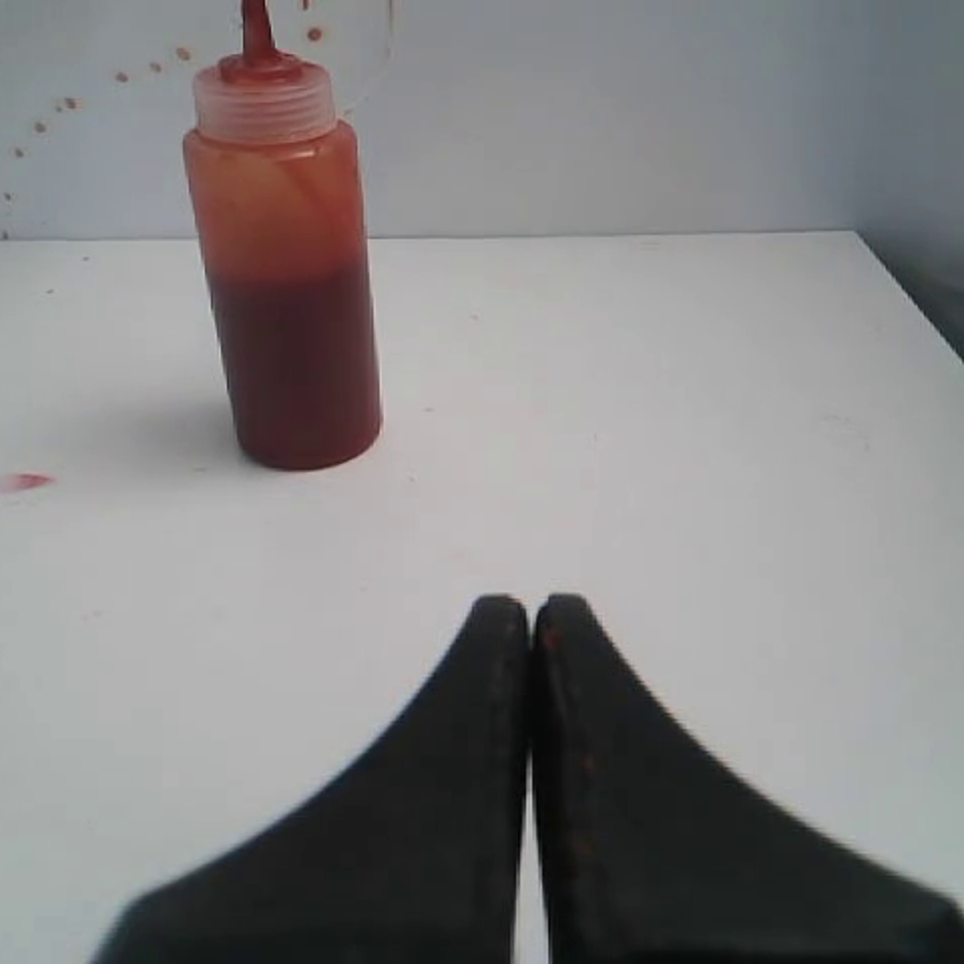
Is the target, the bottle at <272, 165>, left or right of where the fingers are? left
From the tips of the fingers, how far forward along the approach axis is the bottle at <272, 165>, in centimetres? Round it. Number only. 32
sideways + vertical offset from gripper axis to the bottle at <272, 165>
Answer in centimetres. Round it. left 10, up 4
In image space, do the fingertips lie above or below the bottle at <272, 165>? below
